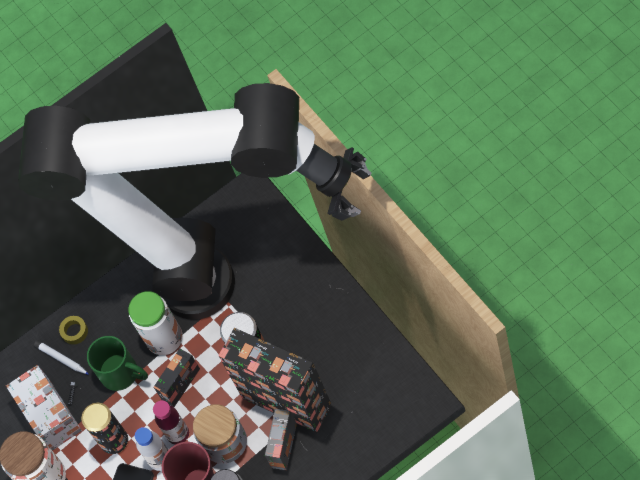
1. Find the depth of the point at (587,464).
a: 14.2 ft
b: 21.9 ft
a: 14.2 ft
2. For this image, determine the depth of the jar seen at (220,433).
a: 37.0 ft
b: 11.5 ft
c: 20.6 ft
b: 11.5 ft
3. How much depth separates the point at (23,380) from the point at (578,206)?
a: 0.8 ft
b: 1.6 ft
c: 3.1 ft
c: 3.1 ft
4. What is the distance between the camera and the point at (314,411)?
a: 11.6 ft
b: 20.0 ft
a: 11.6 ft
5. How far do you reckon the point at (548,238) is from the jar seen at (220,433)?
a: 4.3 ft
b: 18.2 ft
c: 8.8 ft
a: 4.3 ft
